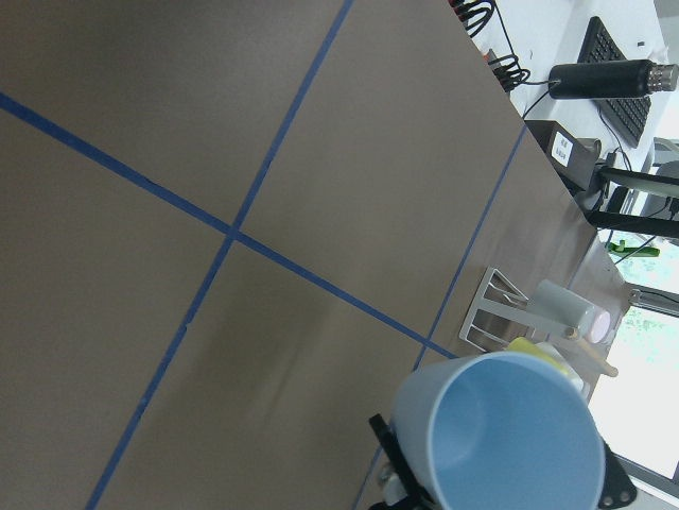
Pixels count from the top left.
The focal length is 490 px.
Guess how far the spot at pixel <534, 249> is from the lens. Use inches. 36.8 inches.
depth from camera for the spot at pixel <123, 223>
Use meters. 0.433 meters.
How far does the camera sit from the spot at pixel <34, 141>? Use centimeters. 37.6 centimeters.
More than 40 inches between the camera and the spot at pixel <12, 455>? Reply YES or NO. NO.
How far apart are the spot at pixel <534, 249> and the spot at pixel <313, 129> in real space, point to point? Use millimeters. 569 millimeters.
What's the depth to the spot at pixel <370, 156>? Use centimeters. 60.9 centimeters.
